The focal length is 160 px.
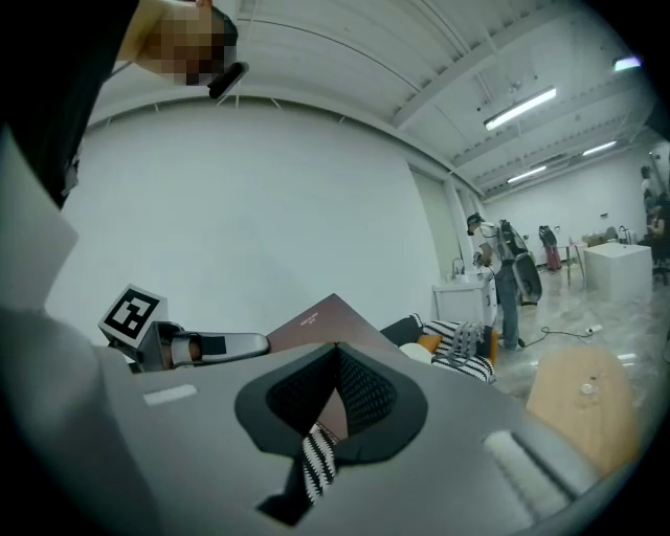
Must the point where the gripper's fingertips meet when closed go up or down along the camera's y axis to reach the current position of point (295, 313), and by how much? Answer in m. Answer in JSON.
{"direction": "down", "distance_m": 0.215}

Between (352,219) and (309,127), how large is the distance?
96.6cm

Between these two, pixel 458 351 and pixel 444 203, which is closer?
pixel 458 351

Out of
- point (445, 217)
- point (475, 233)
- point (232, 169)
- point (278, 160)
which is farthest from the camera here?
point (445, 217)

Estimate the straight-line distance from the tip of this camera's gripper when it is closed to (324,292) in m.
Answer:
0.854

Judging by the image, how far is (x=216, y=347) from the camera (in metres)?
0.142

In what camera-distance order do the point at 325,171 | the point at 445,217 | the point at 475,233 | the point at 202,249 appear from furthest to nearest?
the point at 445,217 → the point at 475,233 → the point at 325,171 → the point at 202,249

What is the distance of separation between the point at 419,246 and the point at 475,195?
12.098 ft

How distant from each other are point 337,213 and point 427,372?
112.3 cm

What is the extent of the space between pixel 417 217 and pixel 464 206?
249.9 centimetres

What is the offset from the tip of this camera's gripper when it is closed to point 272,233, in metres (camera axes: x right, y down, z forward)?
(-0.363, -0.235, 0.761)

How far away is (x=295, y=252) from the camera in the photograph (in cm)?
91.3

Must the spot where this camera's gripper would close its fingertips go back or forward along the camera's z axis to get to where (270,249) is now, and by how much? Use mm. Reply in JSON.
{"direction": "forward", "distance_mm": 743}

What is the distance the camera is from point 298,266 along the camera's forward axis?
2.976 ft

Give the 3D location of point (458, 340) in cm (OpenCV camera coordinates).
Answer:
(87.2, 54.2, 91.3)

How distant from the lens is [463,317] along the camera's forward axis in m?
1.244

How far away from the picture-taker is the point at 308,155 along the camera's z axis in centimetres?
107.7

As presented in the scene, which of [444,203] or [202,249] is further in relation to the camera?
[444,203]

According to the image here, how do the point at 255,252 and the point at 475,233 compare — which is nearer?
the point at 255,252

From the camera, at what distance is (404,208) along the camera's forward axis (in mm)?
1496

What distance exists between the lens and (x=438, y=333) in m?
1.066

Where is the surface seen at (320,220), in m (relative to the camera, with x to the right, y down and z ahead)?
(-0.106, -0.301, 1.027)

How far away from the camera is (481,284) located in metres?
1.119

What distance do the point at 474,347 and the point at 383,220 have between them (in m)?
1.195

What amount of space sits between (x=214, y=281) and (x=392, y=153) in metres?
2.155

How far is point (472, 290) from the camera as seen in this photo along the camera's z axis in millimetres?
1180

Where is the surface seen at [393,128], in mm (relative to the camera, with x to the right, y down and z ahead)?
(664, -1622, 1463)
